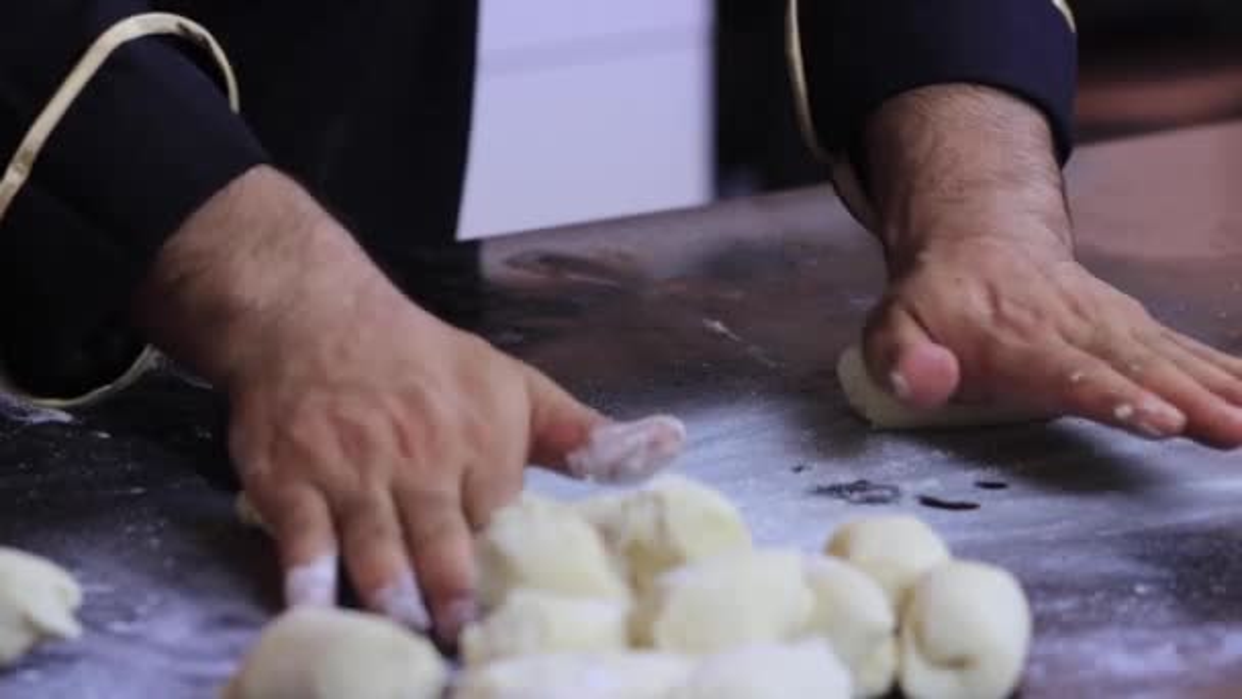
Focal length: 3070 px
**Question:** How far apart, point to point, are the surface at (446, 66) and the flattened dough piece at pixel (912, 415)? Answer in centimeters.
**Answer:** Around 47.3 cm.

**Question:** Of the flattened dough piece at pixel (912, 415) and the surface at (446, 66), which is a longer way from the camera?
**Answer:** The surface at (446, 66) is the farther one.

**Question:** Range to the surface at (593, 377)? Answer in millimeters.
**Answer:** 1343 mm or so.

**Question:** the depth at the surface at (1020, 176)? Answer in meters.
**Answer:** Looks like 1.373 m.

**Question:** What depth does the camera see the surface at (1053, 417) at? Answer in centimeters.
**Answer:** Depth: 128.5 cm.

